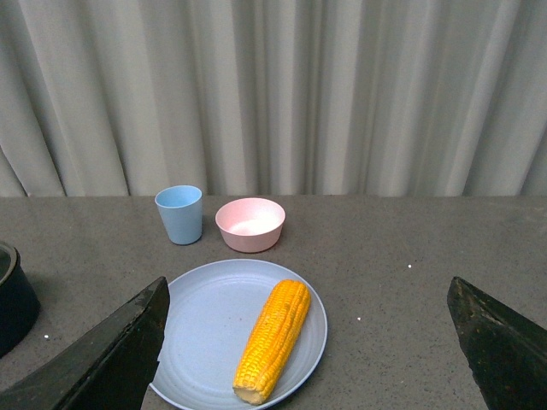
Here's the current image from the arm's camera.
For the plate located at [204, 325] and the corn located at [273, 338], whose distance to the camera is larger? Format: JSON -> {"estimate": "plate"}
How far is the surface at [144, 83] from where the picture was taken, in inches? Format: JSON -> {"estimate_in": 24.2}
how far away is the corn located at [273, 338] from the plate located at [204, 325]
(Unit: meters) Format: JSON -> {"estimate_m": 0.111}
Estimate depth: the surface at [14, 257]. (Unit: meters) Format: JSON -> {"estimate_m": 0.419}
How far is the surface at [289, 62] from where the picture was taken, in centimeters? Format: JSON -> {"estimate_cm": 61.8}
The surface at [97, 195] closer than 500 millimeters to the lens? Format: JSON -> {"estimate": false}
